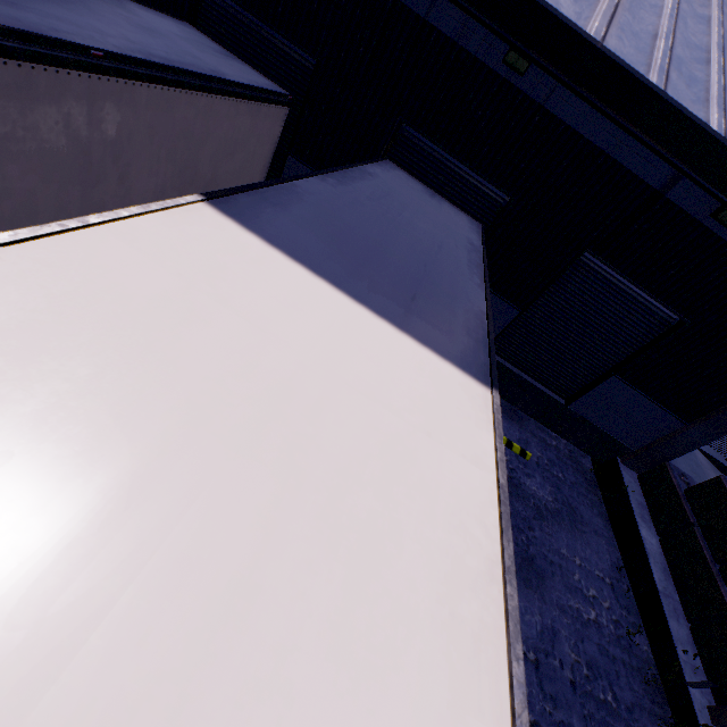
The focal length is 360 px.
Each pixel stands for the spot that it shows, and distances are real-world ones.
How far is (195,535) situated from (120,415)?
0.51 meters

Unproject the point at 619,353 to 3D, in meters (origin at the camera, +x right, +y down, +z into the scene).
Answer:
(6.64, -0.25, 9.43)

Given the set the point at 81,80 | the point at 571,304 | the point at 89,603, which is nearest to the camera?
the point at 89,603

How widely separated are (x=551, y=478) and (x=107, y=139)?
11638 millimetres

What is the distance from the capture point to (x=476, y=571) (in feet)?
5.22

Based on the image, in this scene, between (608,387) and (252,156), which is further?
(608,387)

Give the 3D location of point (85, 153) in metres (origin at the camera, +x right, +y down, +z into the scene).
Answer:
(-3.30, -2.49, 4.31)

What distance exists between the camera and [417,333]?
2.91 m

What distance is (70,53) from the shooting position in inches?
142

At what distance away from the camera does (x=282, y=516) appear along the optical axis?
1332 mm

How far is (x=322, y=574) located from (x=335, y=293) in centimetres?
191

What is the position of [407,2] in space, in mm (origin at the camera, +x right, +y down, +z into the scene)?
(807, -6655, 6707)

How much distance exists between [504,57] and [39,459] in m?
8.82

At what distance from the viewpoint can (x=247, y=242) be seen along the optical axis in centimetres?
257

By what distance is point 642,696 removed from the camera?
6.66m

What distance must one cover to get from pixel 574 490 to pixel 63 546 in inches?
465

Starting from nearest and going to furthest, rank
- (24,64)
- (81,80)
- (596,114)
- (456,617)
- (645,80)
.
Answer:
(456,617) → (645,80) → (24,64) → (81,80) → (596,114)

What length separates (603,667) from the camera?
6684 millimetres

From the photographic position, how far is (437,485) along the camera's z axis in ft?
6.04

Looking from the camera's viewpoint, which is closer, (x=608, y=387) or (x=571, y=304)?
(x=571, y=304)

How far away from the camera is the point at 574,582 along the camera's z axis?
25.5 feet

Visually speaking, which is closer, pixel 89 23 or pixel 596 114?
pixel 89 23

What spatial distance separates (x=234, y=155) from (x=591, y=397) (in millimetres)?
10639
